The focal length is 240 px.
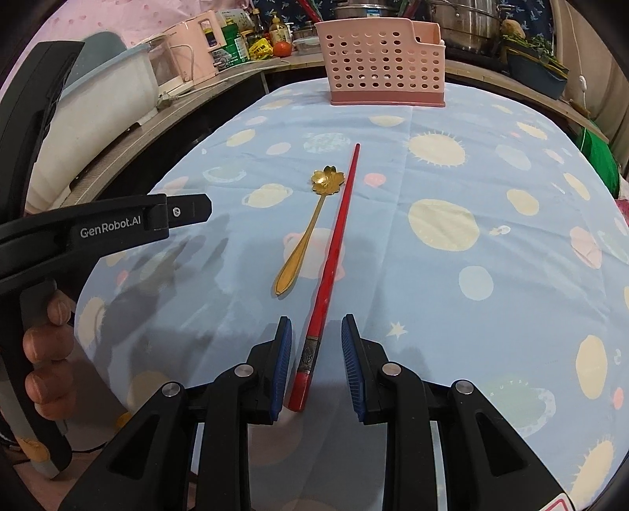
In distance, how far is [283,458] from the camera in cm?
9.1

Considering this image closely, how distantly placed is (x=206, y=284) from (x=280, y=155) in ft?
0.532

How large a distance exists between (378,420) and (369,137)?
0.849ft

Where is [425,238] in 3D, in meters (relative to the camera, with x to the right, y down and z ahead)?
(0.073, -0.017, 0.150)

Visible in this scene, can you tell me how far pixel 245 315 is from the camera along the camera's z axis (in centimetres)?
14.2

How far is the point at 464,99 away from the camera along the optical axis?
29.8cm

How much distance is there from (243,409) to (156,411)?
0.029 m

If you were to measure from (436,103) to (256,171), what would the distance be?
0.954ft

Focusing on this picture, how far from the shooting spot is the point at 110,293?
7.08 inches

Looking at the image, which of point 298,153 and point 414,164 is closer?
point 414,164

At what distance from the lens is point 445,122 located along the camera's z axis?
23.9cm

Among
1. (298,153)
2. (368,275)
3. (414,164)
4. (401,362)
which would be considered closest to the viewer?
(401,362)

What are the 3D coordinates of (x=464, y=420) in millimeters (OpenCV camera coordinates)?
(43, 45, 50)

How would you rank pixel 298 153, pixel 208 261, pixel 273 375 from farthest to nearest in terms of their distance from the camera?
pixel 298 153
pixel 208 261
pixel 273 375

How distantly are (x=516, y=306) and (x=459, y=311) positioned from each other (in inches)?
1.64

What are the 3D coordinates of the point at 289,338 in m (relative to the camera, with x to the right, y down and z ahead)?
(-0.013, 0.035, 0.112)

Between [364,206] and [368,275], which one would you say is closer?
[368,275]

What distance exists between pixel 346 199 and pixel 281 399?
0.485 feet

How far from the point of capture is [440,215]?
159mm

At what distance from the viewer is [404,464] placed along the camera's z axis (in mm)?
40

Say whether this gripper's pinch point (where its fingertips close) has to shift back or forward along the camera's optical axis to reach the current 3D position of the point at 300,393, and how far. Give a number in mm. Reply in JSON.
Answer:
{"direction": "back", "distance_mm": 22}

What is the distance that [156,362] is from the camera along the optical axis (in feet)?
0.433

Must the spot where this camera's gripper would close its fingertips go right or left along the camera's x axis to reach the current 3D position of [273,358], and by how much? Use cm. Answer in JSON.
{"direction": "left", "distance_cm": 1.7}

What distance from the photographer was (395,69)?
0.251 m

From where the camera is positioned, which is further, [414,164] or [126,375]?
[414,164]

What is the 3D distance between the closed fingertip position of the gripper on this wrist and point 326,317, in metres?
0.009

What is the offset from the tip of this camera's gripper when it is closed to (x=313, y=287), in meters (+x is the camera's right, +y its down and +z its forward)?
(-0.003, -0.023, 0.016)
